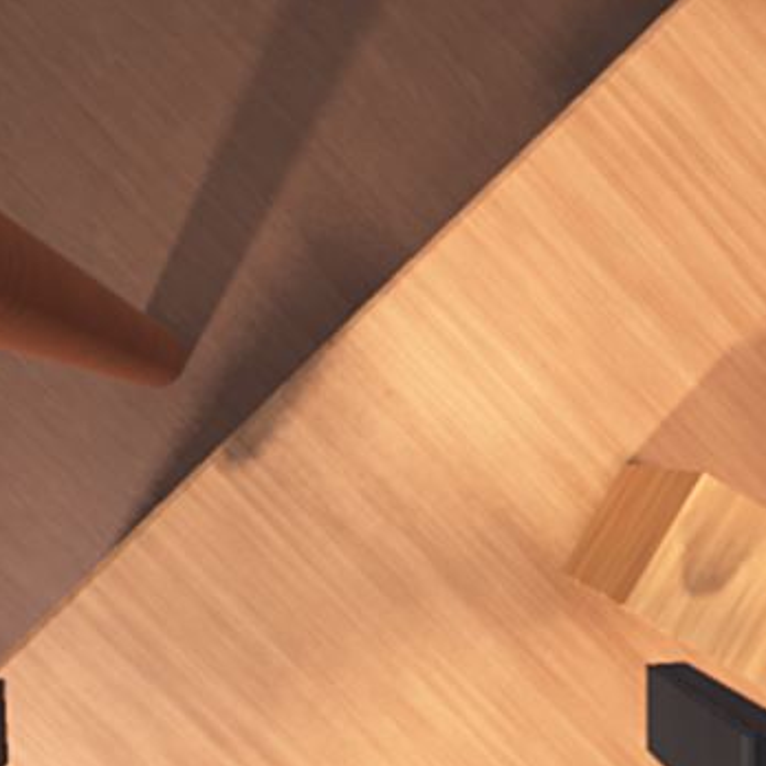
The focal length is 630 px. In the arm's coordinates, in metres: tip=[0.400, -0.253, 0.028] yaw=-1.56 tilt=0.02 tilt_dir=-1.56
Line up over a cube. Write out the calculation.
Cube: pixel (698, 562)
Going straight down, the gripper lands at: (317, 620)
Error right in the picture: about 0.076 m
Error up in the picture: about 0.019 m
Picture right, in the arm's axes = (cos(yaw), sin(yaw)) = (cos(-1.56), sin(-1.56)) = (0.011, -1.000)
Picture up, in the arm's axes = (-sin(yaw), cos(yaw)) = (1.000, 0.011)
Move = error right * picture right + error up * picture up = 0.076 * (0.011, -1.000) + 0.019 * (1.000, 0.011) = (0.020, -0.076) m
Goal = tip + move = (0.400, -0.253) + (0.020, -0.076) = (0.420, -0.329) m
Length of the move = sqrt(0.020^2 + (-0.076)^2) = 0.079 m
Lined up to begin with (within 0.02 m)? 0.079 >= 0.02, so no
